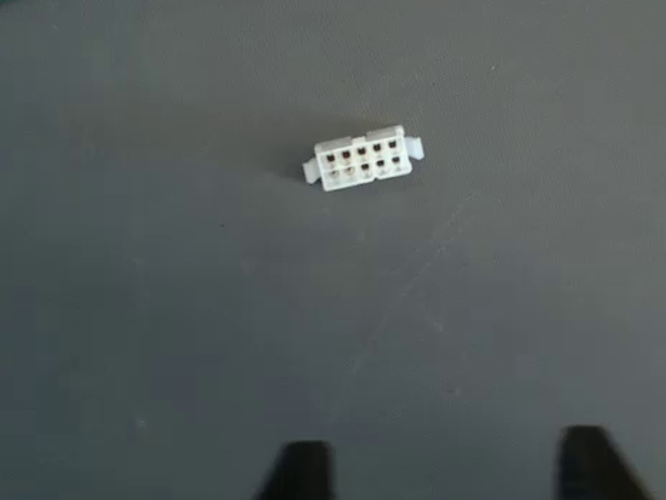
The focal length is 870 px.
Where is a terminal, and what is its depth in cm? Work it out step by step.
Location: (362, 160)
Endpoints: (305, 172), (421, 146)
Size in pixels = √((421 - 305)² + (172 - 146)²) = 119 px
Actual size ≈ 3.3 cm
Depth = focal length × actual size / size in pixels = 870 × 3.3 / 119 = 24.1 cm
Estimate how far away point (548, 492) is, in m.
0.27
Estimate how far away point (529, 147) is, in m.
0.25
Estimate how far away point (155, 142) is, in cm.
24.1
